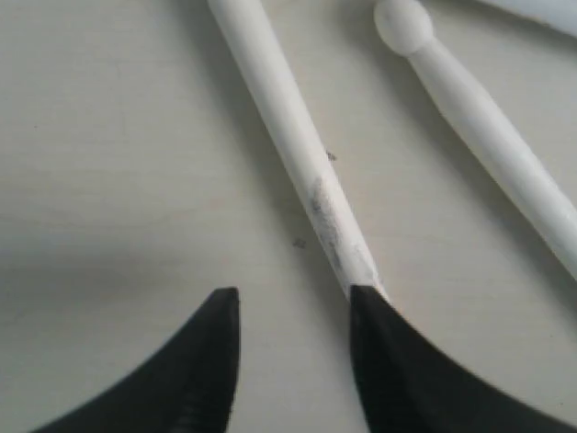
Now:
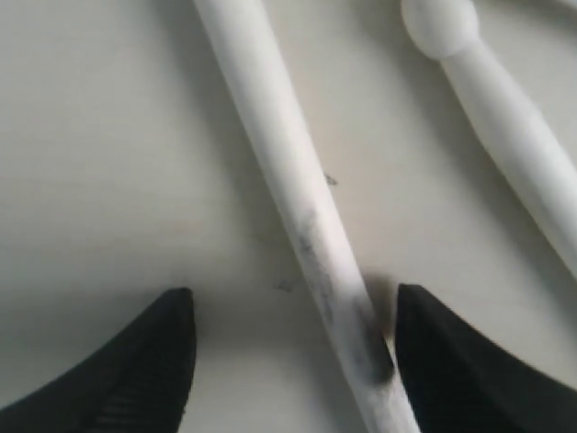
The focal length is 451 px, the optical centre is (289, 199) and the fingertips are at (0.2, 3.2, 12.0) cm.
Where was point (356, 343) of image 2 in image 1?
[359, 279]
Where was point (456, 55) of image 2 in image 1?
[418, 51]
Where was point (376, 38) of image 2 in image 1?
[357, 42]
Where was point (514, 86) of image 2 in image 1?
[464, 72]
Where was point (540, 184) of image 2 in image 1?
[491, 146]
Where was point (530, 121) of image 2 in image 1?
[479, 99]
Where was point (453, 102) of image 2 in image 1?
[420, 88]
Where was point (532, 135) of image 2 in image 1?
[481, 109]
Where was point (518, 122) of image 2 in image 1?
[470, 100]
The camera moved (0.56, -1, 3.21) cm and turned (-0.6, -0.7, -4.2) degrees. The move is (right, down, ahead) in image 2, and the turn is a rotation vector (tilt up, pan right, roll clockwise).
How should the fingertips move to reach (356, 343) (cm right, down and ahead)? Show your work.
Same point in image 1: (359, 279)
Lens distortion: small
Without the rotation = (359, 279) rotated by (0.6, 0.7, 4.2) degrees = (359, 279)
Disparity in y = 279 - 343 = -64 px
Pixels from centre = 279 - 199 = 80 px
Depth = (focal length * move down - pixels from centre * move ahead) / disparity = (451 * (-1) - 80 * 3.21) / (-64) = (-451 - 256.8) / (-64) = -707.8 / (-64) = 11.1 cm
Right of the camera = (x - centre x) * depth / focal length = (356 - 289) * 11.1 / 451 = 1.6 cm
Down from the camera = (y - centre y) * depth / focal length = (343 - 199) * 11.1 / 451 = 3.5 cm
From the fingertips = (right, down, depth) - fingertips = (1.6, 3.5, 11.1) - (0.2, 3.2, 12.0) = (1.4, 0.3, -0.9) cm
Between the fingers? yes
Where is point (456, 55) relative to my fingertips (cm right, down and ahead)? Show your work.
Same point in image 1: (418, 51)
Lens distortion: small
Without the rotation = (418, 51) rotated by (0.6, 0.7, 4.2) degrees = (435, 55)
Disparity in x = 435 - 456 = -21 px
Pixels from centre = 435 - 289 = 146 px
Depth = (focal length * move right - pixels from centre * move ahead) / disparity = (451 * 0.56 - 146 * 3.21) / (-21) = (252.56 - 468.66) / (-21) = -216.1 / (-21) = 10.3 cm
Right of the camera = (x - centre x) * depth / focal length = (456 - 289) * 10.3 / 451 = 3.8 cm
Down from the camera = (y - centre y) * depth / focal length = (55 - 199) * 10.3 / 451 = -3.3 cm
From the fingertips = (right, down, depth) - fingertips = (3.8, -3.3, 10.3) - (0.2, 3.2, 12.0) = (3.6, -6.5, -1.7) cm
Between the fingers? no
